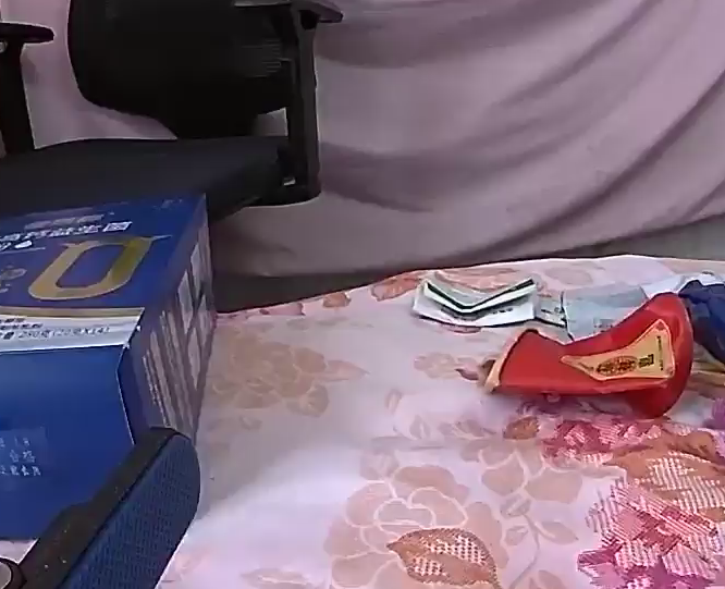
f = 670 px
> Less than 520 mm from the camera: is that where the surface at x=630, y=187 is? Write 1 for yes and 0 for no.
0
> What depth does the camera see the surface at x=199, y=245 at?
315 mm
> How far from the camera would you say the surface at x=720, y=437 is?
221 mm
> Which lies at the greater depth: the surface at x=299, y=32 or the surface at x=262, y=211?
The surface at x=262, y=211
